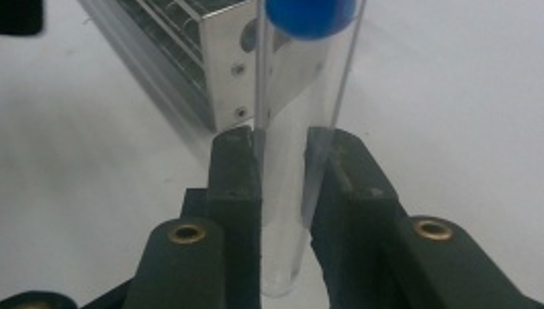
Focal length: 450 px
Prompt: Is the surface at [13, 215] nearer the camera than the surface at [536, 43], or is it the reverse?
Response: The surface at [13, 215]

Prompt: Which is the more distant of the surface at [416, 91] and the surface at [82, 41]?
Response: The surface at [82, 41]

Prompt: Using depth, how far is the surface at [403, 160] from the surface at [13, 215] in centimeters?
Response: Roughly 20.6 cm

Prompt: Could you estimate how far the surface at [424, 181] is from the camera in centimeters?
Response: Roughly 23.1 cm

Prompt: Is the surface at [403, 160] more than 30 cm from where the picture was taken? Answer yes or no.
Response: No

